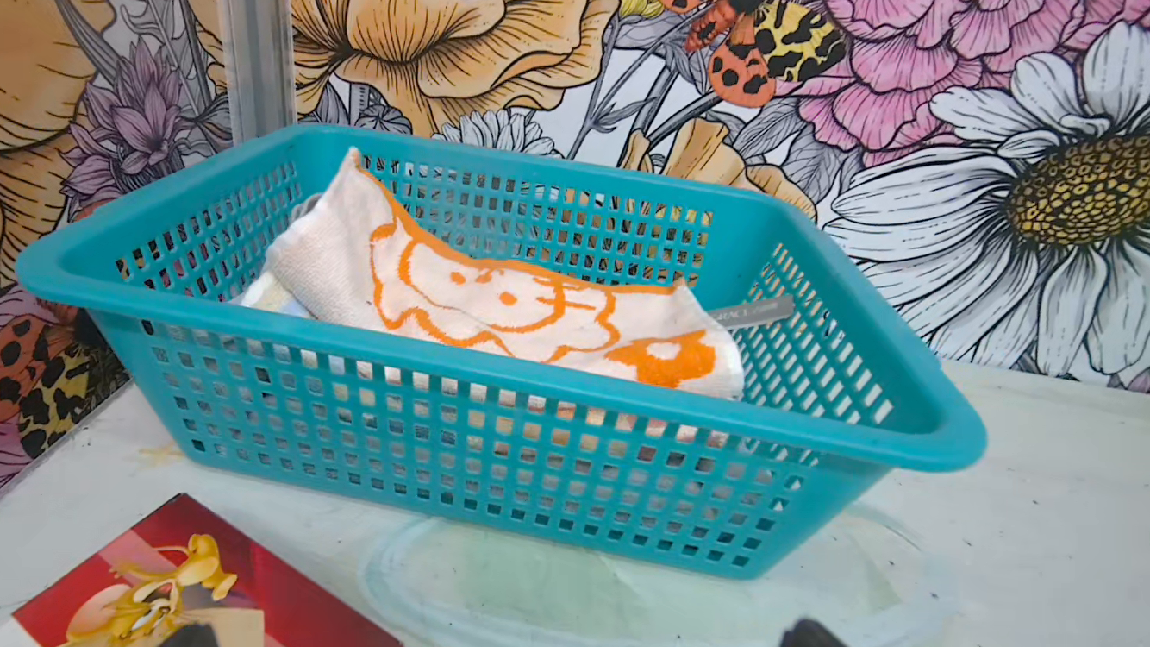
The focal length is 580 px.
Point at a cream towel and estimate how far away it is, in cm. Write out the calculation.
Pixel: (358, 263)
Edges: (291, 225), (705, 311)
Apparent size = sqrt((705 - 291)^2 + (311 - 225)^2) = 423 px
Real size: about 21.8 cm
Depth = focal length * real size / apparent size = 580 * 21.8 / 423 = 29.9 cm
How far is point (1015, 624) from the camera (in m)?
0.258
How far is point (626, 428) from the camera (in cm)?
20.4
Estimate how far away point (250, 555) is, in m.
0.194
